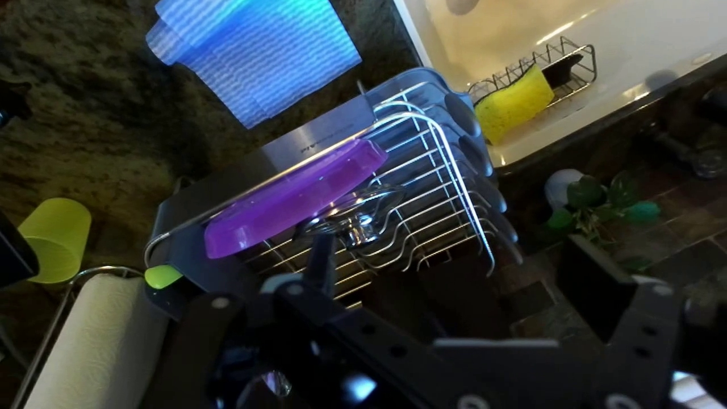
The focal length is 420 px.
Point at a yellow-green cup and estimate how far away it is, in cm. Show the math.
Location: (54, 229)
Endpoints: (54, 198), (54, 282)
Span in pixels = 282 - 198 = 84 px
Real span ~ 10.0 cm
Depth = focal length * real span / span in pixels = 420 * 10.0 / 84 = 50.0 cm
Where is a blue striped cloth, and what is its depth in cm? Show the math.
Location: (266, 49)
Endpoints: (166, 63), (357, 63)
Span in pixels = 357 - 166 = 191 px
Real span ~ 19.6 cm
Depth = focal length * real span / span in pixels = 420 * 19.6 / 191 = 43.1 cm
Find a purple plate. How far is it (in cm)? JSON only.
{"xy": [281, 203], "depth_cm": 30.3}
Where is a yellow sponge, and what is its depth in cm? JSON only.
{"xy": [513, 104], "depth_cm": 61.3}
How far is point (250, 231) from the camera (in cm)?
30.5
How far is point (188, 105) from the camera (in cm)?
47.1
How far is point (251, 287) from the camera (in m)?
0.56
